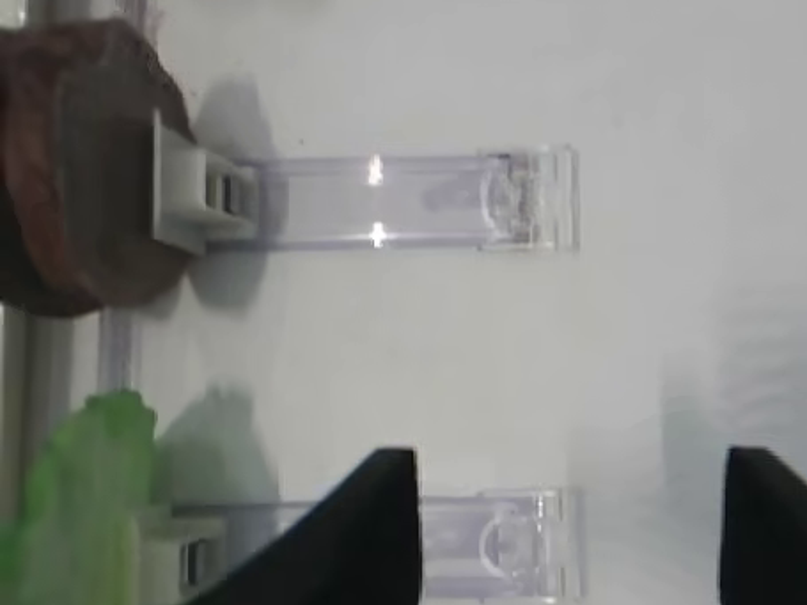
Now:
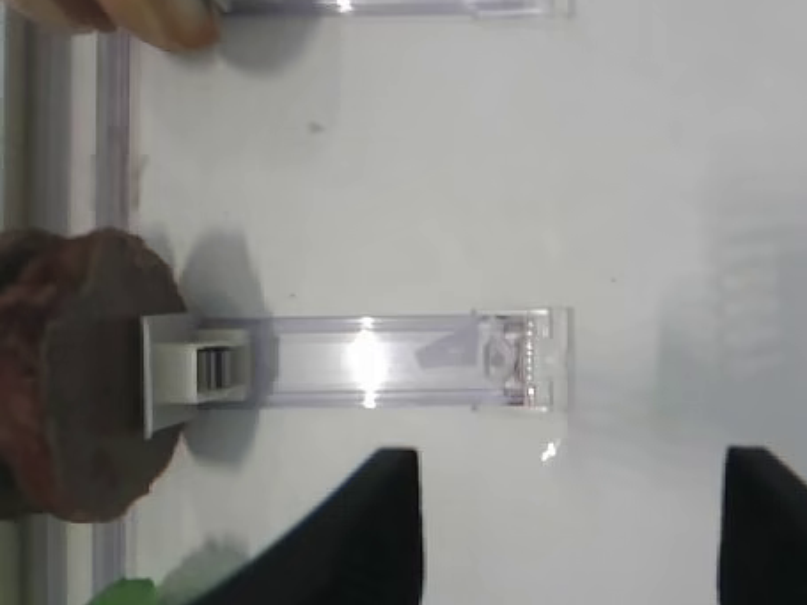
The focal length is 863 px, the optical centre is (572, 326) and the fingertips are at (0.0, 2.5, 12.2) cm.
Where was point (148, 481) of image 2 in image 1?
[154, 290]
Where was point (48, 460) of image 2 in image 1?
[56, 210]
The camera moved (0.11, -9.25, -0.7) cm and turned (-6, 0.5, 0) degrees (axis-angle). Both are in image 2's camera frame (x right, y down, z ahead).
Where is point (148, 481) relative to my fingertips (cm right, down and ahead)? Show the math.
Match in image 1: (154, 290)
Lens distortion: small
Without the rotation = (154, 290) rotated by (6, -0.5, 0) degrees = (140, 198)
Disparity in y = 198 - 481 = -283 px
Pixels from centre = 198 - 326 = -128 px
Depth = (focal length * move down - pixels from centre * move ahead) / disparity = (863 * (-9.25) - (-128) * (-0.7)) / (-283) = (-7982.75 - 89.6) / (-283) = -8072.35 / (-283) = 28.5 cm
Right of the camera = (x - centre x) * depth / focal length = (148 - 572) * 28.5 / 863 = -14.0 cm
Down from the camera = (y - centre y) * depth / focal length = (481 - 326) * 28.5 / 863 = 5.1 cm
Offset = (right, down, depth) - fingertips = (-14.0, 5.1, 28.5) - (0.0, 2.5, 12.2) = (-14.0, 2.6, 16.3) cm
Between the fingers? no
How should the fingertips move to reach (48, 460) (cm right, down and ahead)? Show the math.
Match in image 1: (56, 210)
Lens distortion: small
Without the rotation = (56, 210) rotated by (6, -0.5, 0) degrees = (35, 115)
Disparity in y = 115 - 460 = -345 px
Pixels from centre = 115 - 326 = -211 px
Depth = (focal length * move down - pixels from centre * move ahead) / disparity = (863 * (-9.25) - (-211) * (-0.7)) / (-345) = (-7982.75 - 147.7) / (-345) = -8130.45 / (-345) = 23.6 cm
Right of the camera = (x - centre x) * depth / focal length = (48 - 572) * 23.6 / 863 = -14.3 cm
Down from the camera = (y - centre y) * depth / focal length = (460 - 326) * 23.6 / 863 = 3.7 cm
Offset = (right, down, depth) - fingertips = (-14.3, 3.7, 23.6) - (0.0, 2.5, 12.2) = (-14.3, 1.2, 11.4) cm
Between the fingers? no
